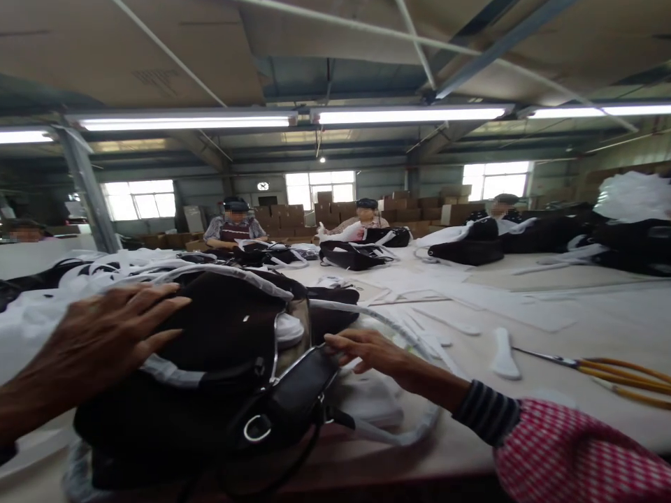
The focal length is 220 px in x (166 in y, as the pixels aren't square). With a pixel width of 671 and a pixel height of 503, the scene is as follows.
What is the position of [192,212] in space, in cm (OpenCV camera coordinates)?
(-454.5, -165.7, 633.8)

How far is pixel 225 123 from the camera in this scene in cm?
115.7

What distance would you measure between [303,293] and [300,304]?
1.19 inches

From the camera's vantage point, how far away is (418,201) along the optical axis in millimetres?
7109

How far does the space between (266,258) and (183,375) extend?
879 millimetres

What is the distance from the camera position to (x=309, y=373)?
0.885 feet

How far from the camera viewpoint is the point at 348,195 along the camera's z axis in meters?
6.073

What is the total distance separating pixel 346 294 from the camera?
574mm

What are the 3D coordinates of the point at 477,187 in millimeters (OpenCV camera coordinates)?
(4516, -2742, 7760)

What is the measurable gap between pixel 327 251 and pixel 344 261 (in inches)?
4.68

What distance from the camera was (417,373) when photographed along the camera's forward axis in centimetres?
26.6

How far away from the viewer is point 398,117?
1.281m

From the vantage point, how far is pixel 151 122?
1.046 m

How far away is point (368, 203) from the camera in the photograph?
6.149 feet

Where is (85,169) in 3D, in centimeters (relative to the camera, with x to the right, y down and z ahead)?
(-135.1, -59.1, 99.5)
